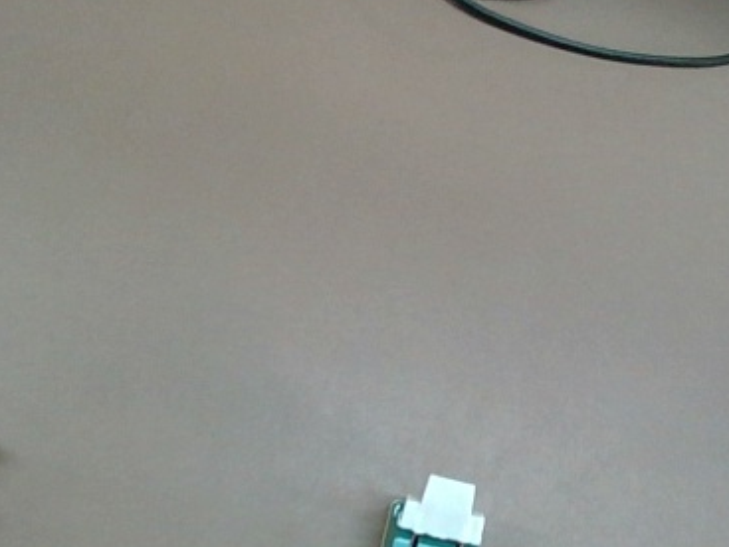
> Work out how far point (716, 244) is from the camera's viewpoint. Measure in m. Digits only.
0.459
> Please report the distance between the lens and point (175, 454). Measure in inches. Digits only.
15.5
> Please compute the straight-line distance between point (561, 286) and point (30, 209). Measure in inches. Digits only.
11.9
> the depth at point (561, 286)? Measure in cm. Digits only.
44.2
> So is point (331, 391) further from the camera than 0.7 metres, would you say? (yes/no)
no
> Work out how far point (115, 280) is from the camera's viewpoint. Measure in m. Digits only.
0.427
